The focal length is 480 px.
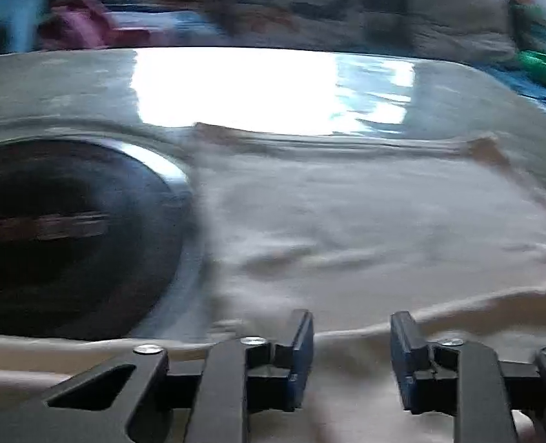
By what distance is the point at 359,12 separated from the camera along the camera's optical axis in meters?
1.868

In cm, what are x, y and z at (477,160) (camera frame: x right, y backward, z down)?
(18.5, -40.5, -5.6)

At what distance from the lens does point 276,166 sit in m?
0.344

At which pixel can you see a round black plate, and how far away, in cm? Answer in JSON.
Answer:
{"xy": [27, 236], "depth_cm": 26.6}

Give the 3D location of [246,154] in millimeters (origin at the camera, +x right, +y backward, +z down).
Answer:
(-20, -353, -49)

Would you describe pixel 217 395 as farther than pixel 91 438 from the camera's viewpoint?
Yes

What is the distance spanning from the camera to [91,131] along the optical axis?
37.1 cm

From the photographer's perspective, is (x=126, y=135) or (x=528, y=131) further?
(x=528, y=131)

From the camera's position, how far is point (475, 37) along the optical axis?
1995 millimetres

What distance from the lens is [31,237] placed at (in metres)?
0.266

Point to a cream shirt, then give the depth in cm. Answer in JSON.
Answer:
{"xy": [382, 216], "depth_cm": 31.0}

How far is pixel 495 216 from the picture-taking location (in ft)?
1.080

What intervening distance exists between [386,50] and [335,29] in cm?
24.4

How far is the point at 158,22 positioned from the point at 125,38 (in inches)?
8.14

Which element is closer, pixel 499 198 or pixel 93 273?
pixel 93 273

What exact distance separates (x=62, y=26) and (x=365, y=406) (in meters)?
1.455

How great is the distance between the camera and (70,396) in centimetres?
8.1

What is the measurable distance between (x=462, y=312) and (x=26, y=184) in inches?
11.48

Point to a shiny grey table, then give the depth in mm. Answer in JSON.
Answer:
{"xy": [104, 88], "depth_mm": 438}

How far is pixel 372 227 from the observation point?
0.299 metres
